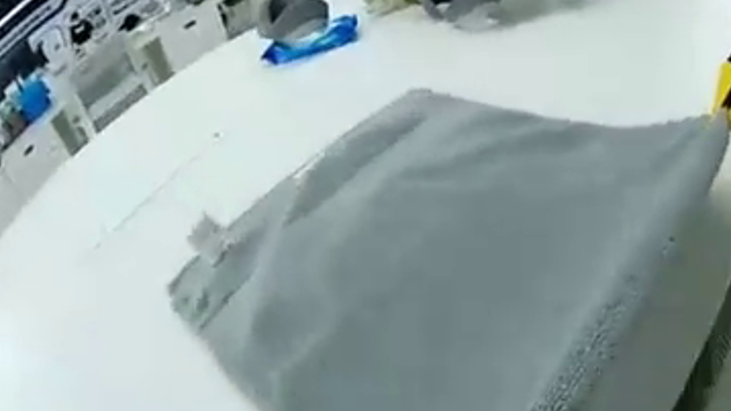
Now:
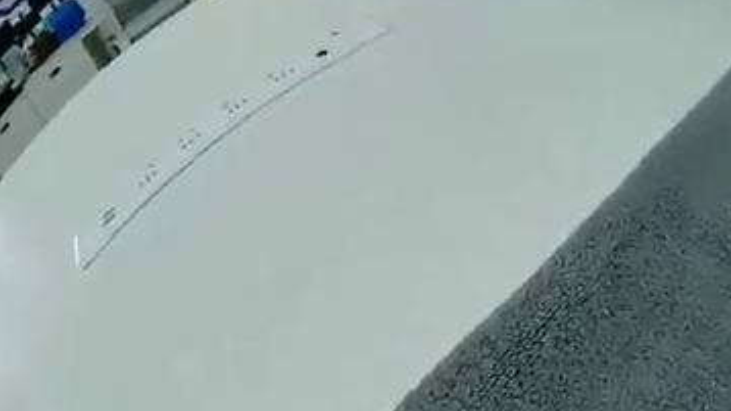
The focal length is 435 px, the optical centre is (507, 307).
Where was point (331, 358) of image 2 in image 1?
[199, 257]
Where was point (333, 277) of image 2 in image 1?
[206, 230]
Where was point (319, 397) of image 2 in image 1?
[192, 270]
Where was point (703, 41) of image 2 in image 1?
[428, 81]
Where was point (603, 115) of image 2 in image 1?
[335, 142]
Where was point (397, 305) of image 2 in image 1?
[225, 234]
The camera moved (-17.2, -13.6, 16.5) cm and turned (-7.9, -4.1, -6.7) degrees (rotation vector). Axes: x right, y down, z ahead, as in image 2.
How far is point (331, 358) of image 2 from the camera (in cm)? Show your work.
In image 1: (199, 257)
Lens distortion: too large to triangulate
Depth by eye ≈ 15.1 cm
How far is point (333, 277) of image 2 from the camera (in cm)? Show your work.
In image 1: (206, 230)
Lens distortion: too large to triangulate
Depth by eye ≈ 16.8 cm
